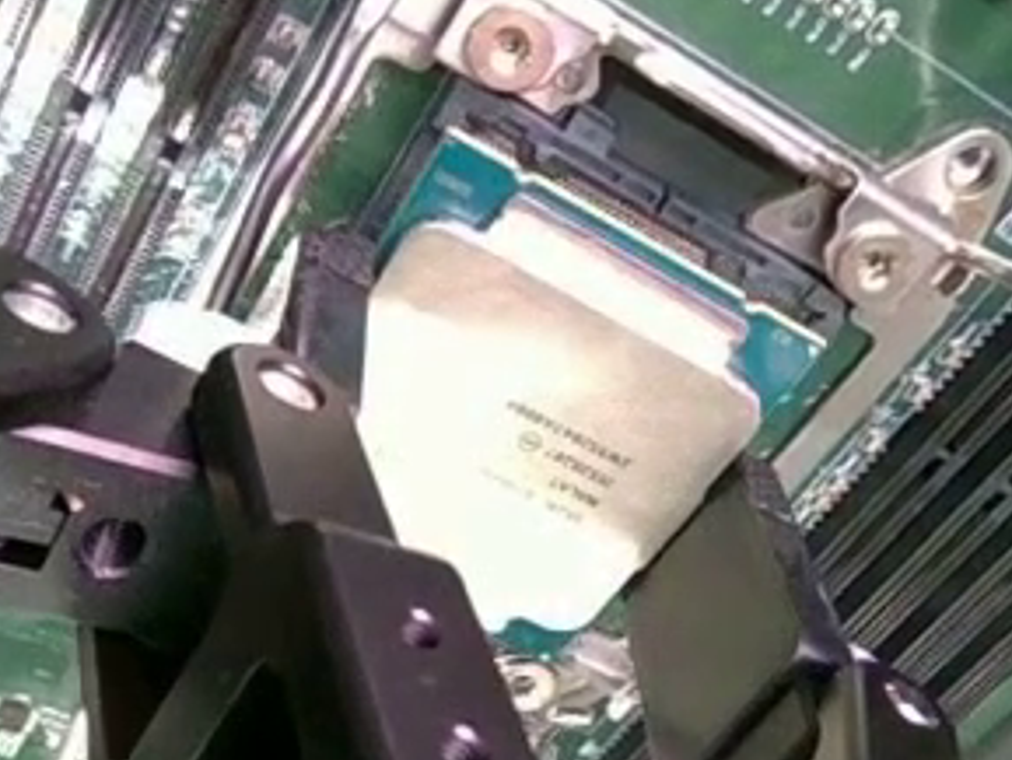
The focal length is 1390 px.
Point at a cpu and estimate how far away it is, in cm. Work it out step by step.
Pixel: (551, 432)
Edge pixels: (369, 304), (692, 507)
Size in the image = sqrt((692 - 369)^2 + (507 - 304)^2) = 381 px
True size ≈ 4.1 cm
Distance = focal length * true size / size in the image = 1390 * 4.1 / 381 = 15.0 cm
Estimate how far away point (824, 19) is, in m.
0.14
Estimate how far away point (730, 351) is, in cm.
14.4
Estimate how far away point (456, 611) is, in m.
0.09
